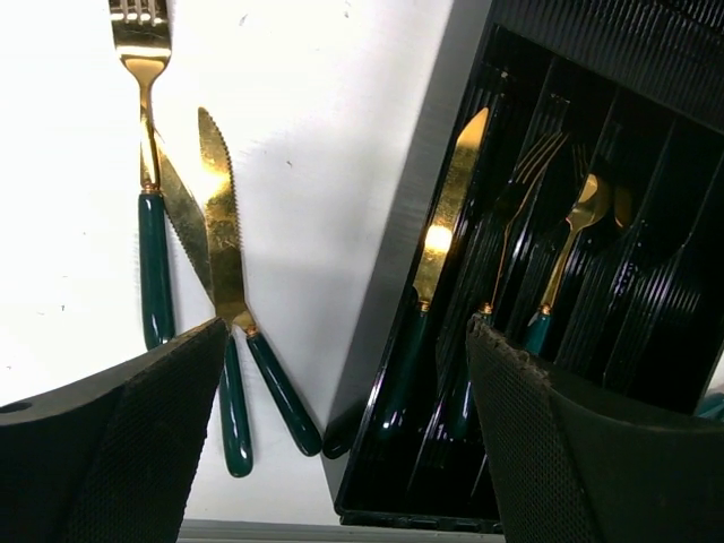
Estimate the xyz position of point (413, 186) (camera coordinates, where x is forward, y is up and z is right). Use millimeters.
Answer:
(222, 45, 26)

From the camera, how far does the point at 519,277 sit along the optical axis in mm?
266

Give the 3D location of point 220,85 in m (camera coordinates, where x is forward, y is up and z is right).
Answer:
(0.211, 0.091, -0.068)

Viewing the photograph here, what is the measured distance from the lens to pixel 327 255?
0.243 m

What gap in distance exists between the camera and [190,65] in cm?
20.6

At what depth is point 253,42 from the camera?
210 millimetres

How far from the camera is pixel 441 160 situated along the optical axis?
7.75 inches

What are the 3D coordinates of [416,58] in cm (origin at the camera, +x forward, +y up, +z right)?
(23.2, 11.4, 2.9)

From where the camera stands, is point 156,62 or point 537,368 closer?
point 537,368

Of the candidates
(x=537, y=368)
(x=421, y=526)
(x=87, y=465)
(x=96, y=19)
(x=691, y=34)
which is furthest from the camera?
(x=691, y=34)

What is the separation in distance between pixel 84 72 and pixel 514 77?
8.37 inches

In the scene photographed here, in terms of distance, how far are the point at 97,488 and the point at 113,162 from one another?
0.171 metres

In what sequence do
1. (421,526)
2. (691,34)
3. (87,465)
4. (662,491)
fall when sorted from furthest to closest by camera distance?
(691,34), (421,526), (87,465), (662,491)

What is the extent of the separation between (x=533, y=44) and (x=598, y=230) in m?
0.123

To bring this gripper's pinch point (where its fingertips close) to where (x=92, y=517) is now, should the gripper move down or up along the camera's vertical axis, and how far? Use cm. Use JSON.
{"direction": "down", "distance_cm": 2.6}

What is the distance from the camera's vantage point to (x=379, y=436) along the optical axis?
0.256m

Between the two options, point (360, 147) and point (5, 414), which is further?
point (360, 147)

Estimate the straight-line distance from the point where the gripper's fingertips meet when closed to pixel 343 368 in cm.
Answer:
11.6

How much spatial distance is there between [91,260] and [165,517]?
5.95 inches

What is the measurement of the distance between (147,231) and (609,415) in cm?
20.5

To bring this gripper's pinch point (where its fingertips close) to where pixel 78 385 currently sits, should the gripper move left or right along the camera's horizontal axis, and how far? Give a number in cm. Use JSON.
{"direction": "left", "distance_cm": 5.2}

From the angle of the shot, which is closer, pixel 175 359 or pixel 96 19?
pixel 175 359

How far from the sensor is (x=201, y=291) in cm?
22.9

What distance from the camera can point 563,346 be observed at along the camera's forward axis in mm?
287

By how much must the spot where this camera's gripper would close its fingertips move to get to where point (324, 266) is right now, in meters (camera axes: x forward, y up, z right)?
(0.094, 0.022, -0.015)

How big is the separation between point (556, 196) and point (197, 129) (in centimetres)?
19.7

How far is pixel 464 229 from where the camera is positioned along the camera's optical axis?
25.1 centimetres
